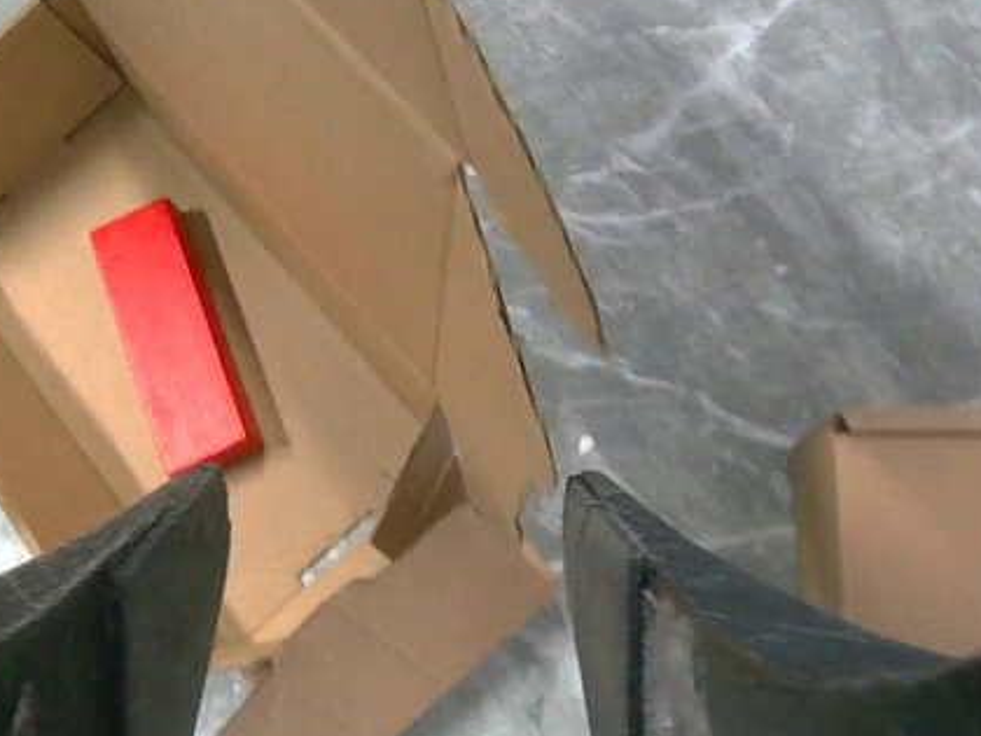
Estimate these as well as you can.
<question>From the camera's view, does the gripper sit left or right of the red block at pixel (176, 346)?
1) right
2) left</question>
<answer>1) right</answer>
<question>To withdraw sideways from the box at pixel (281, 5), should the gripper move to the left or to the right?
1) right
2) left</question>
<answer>1) right</answer>
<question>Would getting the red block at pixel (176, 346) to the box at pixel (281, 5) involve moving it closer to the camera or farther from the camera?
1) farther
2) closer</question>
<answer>2) closer</answer>
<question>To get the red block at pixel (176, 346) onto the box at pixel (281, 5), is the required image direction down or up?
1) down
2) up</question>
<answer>2) up</answer>
